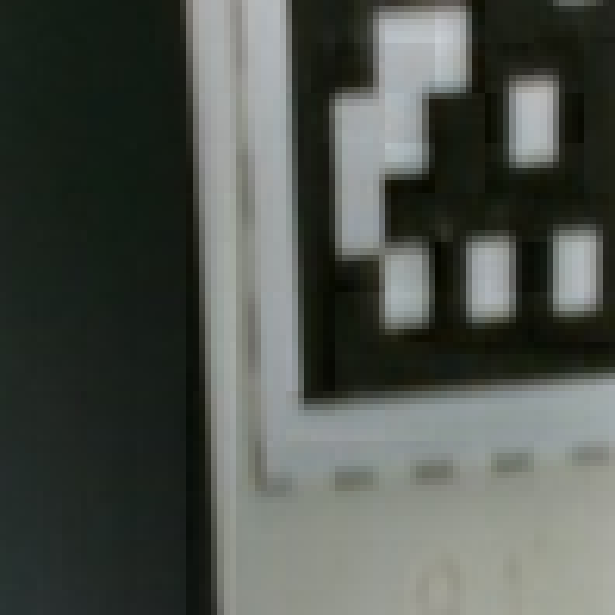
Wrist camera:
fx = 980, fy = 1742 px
From the lens, point (96,593) is about 9.8 cm away.
The depth of point (71,226) is 9.4 cm.
Point (40,543) appears at a camera distance of 9.8 cm.
From the viewpoint of this photo, point (9,15) is 9.2 cm away.
A straight line from point (9,15) to point (102,295) would be 1.6 cm long.
